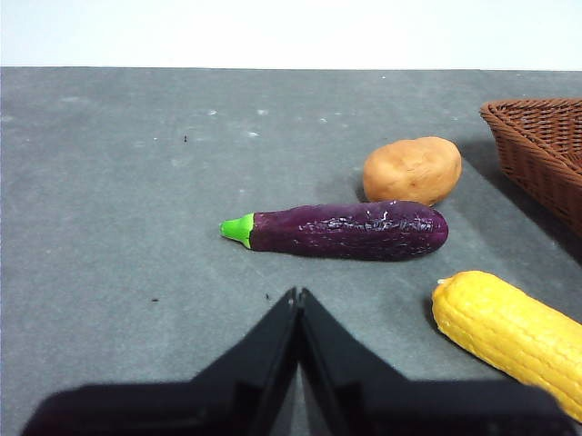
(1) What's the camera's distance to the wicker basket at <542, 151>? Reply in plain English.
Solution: The wicker basket at <542, 151> is at a depth of 34.5 cm.
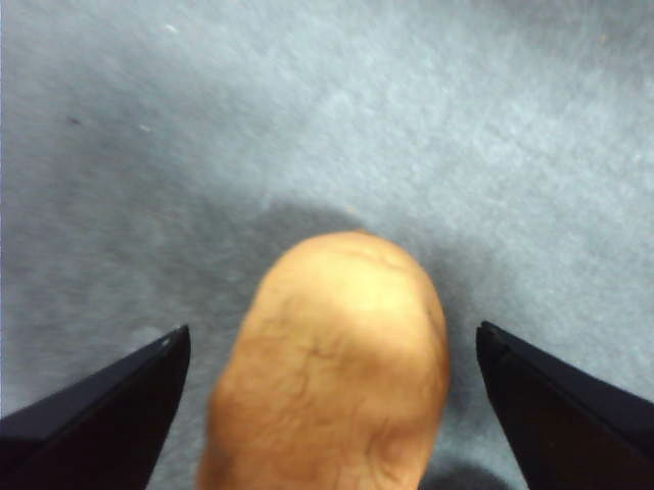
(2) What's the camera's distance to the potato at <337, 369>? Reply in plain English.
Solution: The potato at <337, 369> is at a depth of 11.2 cm.
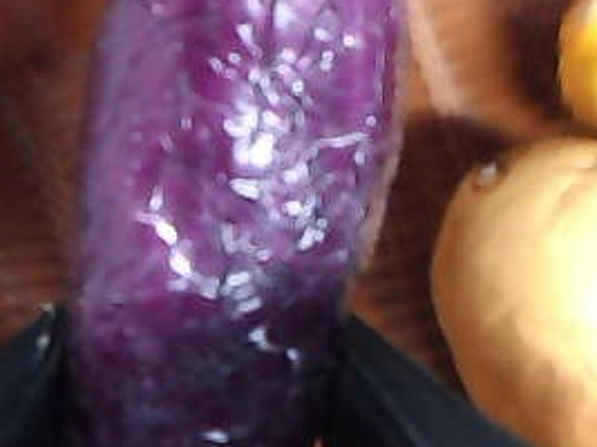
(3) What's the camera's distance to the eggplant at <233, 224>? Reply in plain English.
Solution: The eggplant at <233, 224> is at a depth of 10.1 cm.
